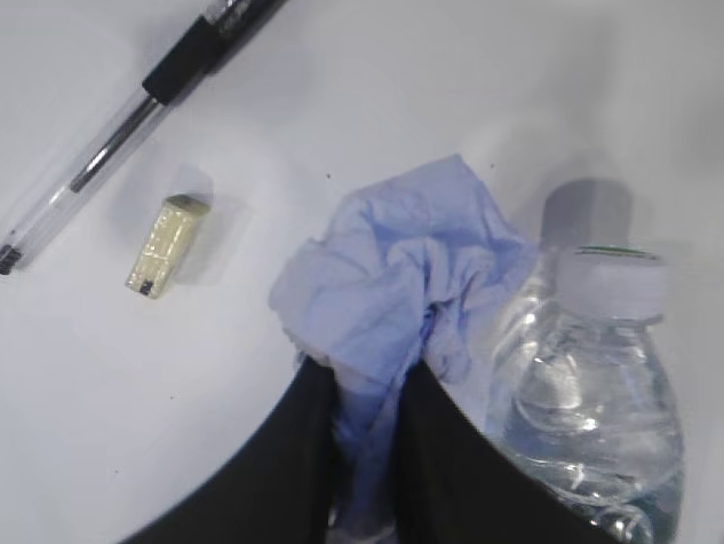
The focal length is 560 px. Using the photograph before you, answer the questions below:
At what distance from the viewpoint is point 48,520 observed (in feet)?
0.763

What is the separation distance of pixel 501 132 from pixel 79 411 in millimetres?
190

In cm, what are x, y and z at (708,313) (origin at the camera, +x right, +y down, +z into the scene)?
(13.3, 1.6, 21.7)

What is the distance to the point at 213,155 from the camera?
197 millimetres

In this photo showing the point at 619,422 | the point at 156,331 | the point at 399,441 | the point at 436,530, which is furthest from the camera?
the point at 156,331

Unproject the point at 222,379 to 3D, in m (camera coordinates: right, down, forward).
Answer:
(-0.054, 0.041, 0.219)

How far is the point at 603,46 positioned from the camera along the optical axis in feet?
0.620

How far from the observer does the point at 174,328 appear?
213 millimetres

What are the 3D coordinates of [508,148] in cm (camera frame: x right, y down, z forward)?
(5.2, -4.4, 19.8)

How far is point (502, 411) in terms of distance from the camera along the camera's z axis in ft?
0.673

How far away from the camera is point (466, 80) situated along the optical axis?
7.52 inches

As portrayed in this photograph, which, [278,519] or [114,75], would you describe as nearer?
[278,519]

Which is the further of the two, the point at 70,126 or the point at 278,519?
the point at 70,126

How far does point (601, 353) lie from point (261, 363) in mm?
121

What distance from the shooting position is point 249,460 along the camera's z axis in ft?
0.258

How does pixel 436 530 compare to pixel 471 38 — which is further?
pixel 471 38

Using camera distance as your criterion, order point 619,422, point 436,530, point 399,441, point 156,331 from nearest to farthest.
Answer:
point 436,530
point 399,441
point 619,422
point 156,331

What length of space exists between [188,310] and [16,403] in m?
0.077

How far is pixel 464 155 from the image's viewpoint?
0.198 m

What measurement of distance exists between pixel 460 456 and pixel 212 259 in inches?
5.81

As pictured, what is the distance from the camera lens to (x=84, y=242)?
20.4 centimetres

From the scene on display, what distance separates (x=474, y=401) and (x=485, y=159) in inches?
3.71

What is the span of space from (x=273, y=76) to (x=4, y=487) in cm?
19.4
